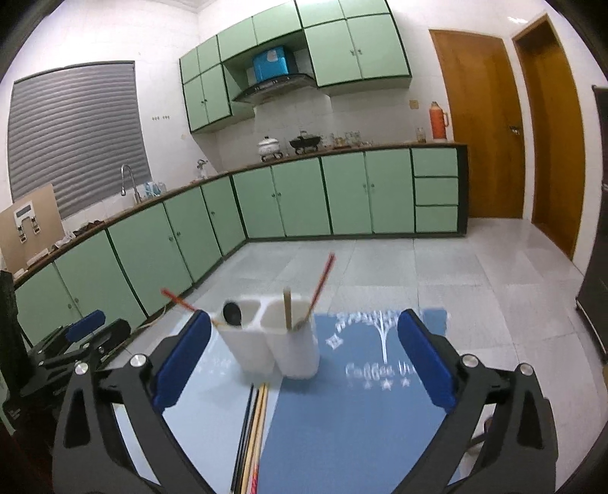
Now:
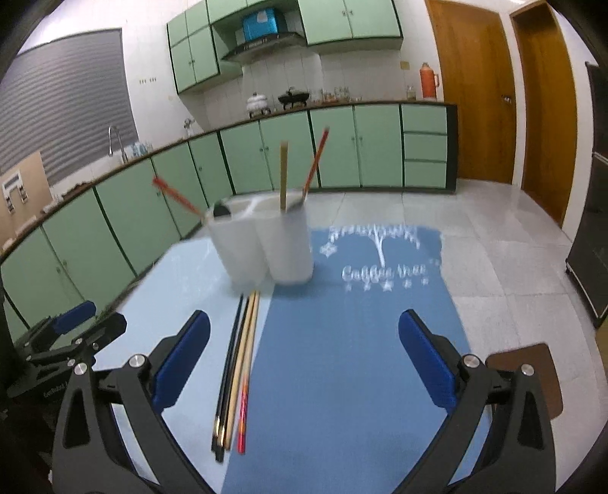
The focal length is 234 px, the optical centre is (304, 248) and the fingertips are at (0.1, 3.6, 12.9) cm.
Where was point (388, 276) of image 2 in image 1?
[388, 374]
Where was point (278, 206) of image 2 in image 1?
[284, 325]
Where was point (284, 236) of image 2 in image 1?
[290, 346]
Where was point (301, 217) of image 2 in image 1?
[306, 329]
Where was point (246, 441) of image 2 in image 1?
out of view
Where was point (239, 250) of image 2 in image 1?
[249, 352]
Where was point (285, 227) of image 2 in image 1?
[292, 341]
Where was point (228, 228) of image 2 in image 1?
[238, 335]
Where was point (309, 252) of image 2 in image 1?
[315, 347]
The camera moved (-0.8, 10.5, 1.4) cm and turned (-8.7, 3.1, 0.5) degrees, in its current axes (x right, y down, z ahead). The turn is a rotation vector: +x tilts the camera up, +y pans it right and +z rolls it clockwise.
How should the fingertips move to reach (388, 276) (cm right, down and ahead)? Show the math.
Same point in image 1: (388, 374)
Lens distortion: too large to triangulate
Depth by eye ≈ 32.9 cm
Right of the camera ≈ 12.4 cm
Down from the camera ≈ 4.1 cm
From the fingertips = (right, down, depth) - fingertips = (12.4, 4.1, 32.9) - (0.1, 3.6, 12.9) = (12.3, 0.5, 20.0) cm
If I closed now, would that point be between the fingertips? no
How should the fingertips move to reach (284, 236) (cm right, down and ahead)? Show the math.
Same point in image 1: (290, 346)
Lens distortion: too large to triangulate
Depth by eye ≈ 30.4 cm
Right of the camera = (x - centre x) × depth / focal length = (284 - 304) × 30.4 / 234 = -2.6 cm
Down from the camera = (y - centre y) × depth / focal length = (236 - 248) × 30.4 / 234 = -1.6 cm
From the fingertips = (right, down, depth) - fingertips = (-2.6, -1.6, 30.4) - (0.1, 3.6, 12.9) = (-2.7, -5.2, 17.5) cm
If I closed now, would that point be between the fingertips? no
